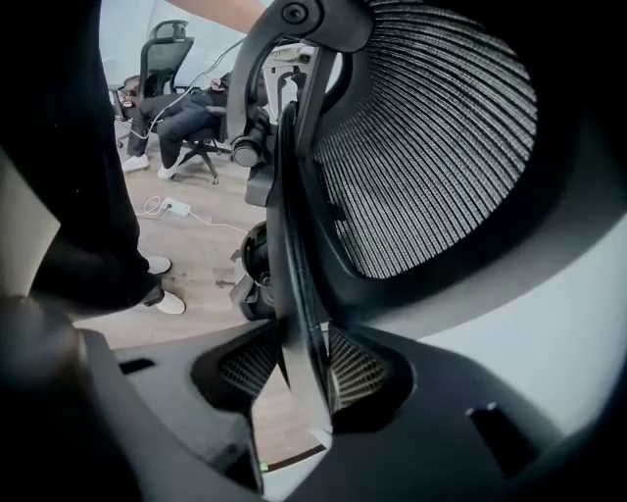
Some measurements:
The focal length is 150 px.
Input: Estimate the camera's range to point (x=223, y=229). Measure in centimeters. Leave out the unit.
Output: 106.1
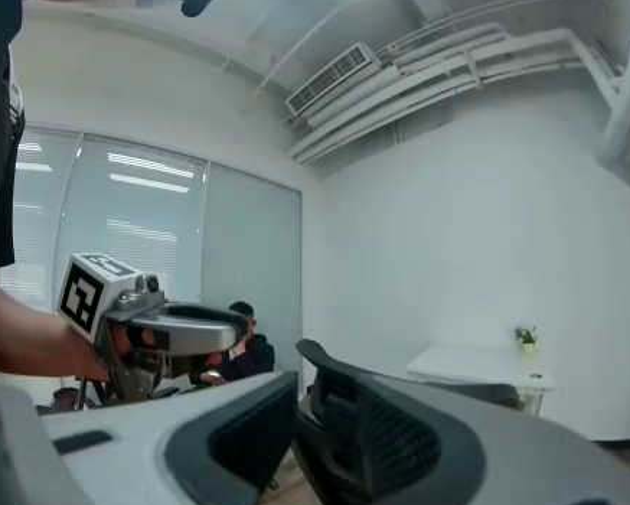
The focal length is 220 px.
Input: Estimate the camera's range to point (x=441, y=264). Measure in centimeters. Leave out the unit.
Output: 154.4
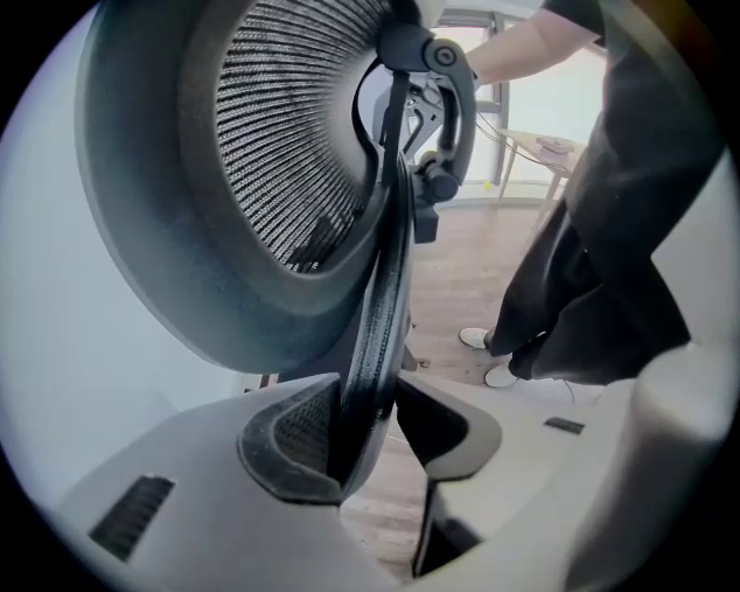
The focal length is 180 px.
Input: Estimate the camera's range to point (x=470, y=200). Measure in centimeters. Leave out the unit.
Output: 149.2
